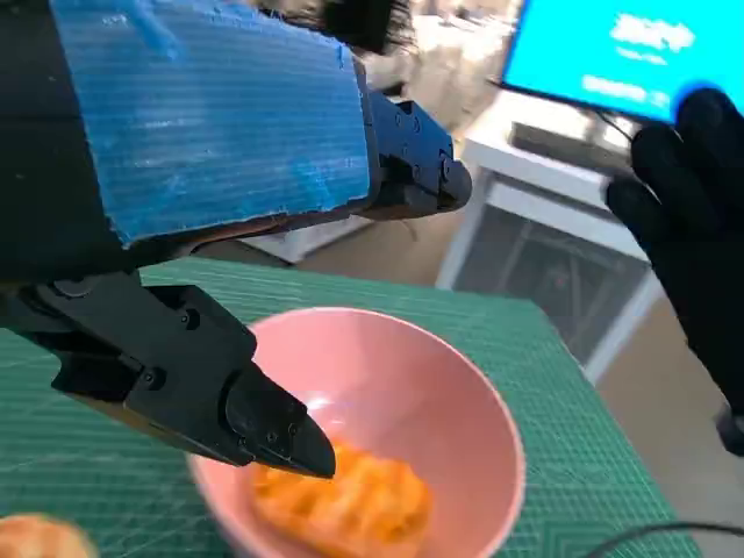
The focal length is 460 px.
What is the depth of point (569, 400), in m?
0.463
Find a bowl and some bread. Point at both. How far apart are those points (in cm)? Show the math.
Bowl: at (386, 388), depth: about 36.9 cm
Bread: at (370, 512), depth: about 26.3 cm
Gap in the image plane: about 4.9 cm
Depth gap = 36.9 - 26.3 = 10.6 cm
Total distance = sqrt(gap in the image plane^2 + depth gap^2) = sqrt(4.9^2 + 10.6^2) = 11.7 cm
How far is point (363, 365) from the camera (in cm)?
36.7
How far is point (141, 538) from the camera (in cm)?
27.0
